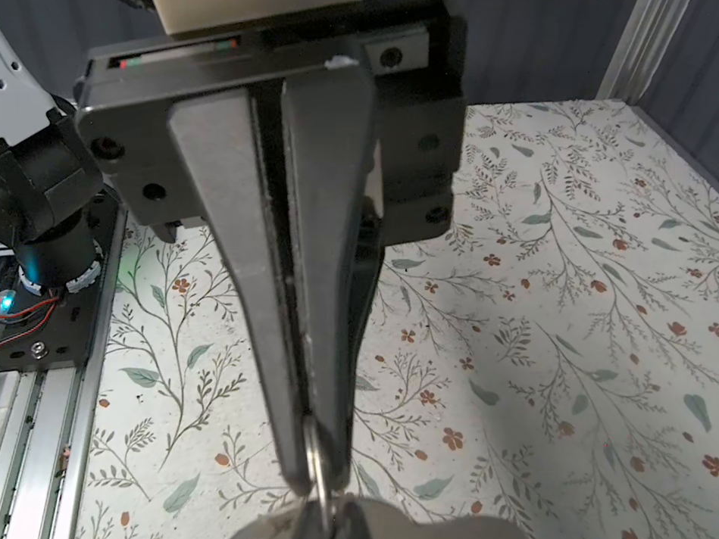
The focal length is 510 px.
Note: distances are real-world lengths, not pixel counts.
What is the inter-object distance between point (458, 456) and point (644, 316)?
0.245 metres

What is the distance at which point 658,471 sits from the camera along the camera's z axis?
1.338 feet

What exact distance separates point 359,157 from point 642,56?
83.3 centimetres

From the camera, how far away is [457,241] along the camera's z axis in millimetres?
553

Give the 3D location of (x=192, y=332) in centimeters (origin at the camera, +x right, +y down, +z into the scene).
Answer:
(-14.8, 5.1, 44.6)

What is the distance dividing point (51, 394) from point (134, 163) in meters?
0.344

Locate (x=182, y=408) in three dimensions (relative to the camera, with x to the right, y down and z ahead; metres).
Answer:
(-0.140, 0.101, 0.399)

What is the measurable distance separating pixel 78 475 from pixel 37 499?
2.7 cm

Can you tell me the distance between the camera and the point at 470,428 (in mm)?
414

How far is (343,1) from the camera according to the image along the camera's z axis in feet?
0.431

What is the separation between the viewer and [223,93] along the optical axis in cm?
11.6

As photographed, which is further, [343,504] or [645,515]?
[645,515]

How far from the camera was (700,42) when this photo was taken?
703mm

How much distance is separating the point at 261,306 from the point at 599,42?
2.730 ft

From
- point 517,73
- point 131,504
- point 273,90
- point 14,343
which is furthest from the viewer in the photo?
point 517,73

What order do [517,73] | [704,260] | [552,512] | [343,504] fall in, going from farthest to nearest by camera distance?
[517,73]
[704,260]
[552,512]
[343,504]

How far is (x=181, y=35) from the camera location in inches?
5.06

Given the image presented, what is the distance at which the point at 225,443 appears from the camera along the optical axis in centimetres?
38.5

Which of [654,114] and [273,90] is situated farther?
[654,114]

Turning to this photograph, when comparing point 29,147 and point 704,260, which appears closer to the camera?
point 29,147

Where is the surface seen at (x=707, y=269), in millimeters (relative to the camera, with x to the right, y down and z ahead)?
(365, -2, 560)

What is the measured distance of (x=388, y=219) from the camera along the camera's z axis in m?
0.160

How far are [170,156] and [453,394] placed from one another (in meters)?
0.349
